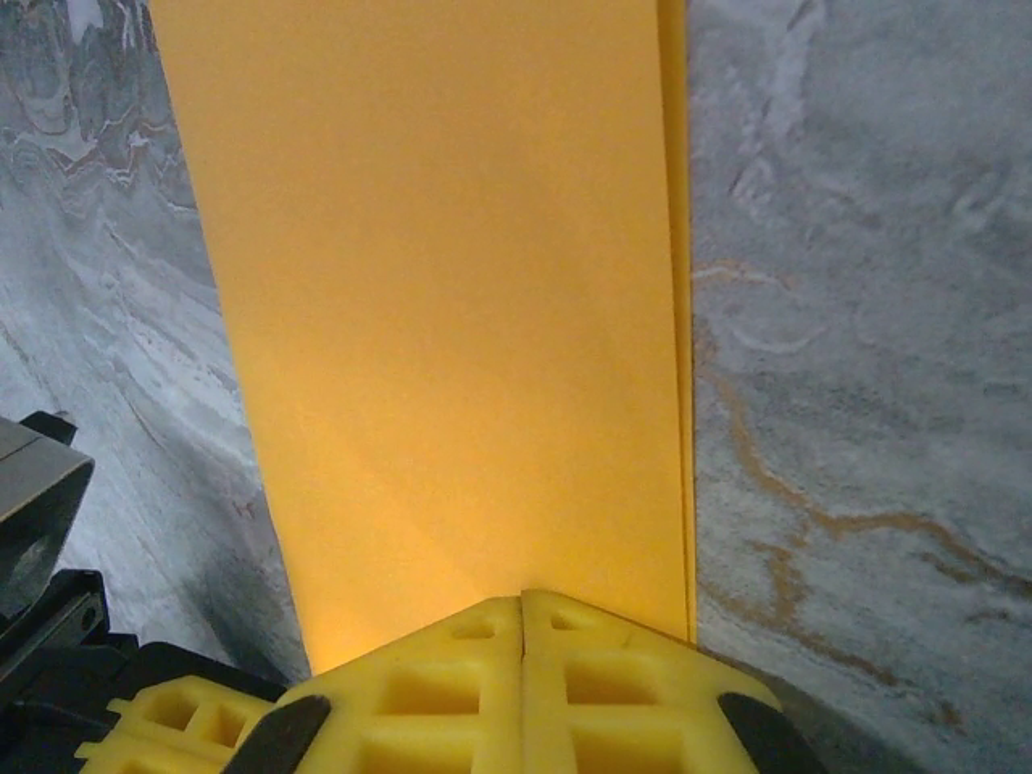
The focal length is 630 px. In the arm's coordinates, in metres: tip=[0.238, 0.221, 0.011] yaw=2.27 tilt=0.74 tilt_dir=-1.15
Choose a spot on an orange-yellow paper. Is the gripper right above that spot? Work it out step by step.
Orange-yellow paper: pixel (436, 200)
Where the gripper would land: (531, 621)
Offset right in the picture ≈ -0.014 m
Offset up in the picture ≈ 0.061 m
Picture right, in the arm's axes = (cos(yaw), sin(yaw)) = (cos(2.27), sin(2.27)) = (-0.644, 0.765)
Picture up, in the arm's axes = (-sin(yaw), cos(yaw)) = (-0.765, -0.644)
Move = offset right · picture right + offset up · picture up = -0.014 · (-0.644, 0.765) + 0.061 · (-0.765, -0.644) = (-0.038, -0.050) m
Target = tip + move = (0.238, 0.221) + (-0.038, -0.050) = (0.200, 0.171) m
Length of the move = √((-0.038)² + (-0.050)²) = 0.063 m
Lined up (within 0.02 m)? 0.063 ≥ 0.02, so no
